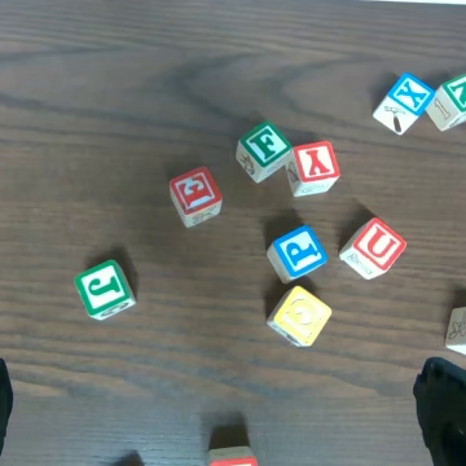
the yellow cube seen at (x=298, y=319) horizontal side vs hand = right
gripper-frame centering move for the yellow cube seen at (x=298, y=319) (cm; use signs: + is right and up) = 6.0, -10.4
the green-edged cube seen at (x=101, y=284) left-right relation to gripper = left
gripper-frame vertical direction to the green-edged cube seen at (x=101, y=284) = down
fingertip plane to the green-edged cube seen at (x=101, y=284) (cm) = 16.9
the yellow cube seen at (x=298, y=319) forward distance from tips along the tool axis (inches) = 6.2
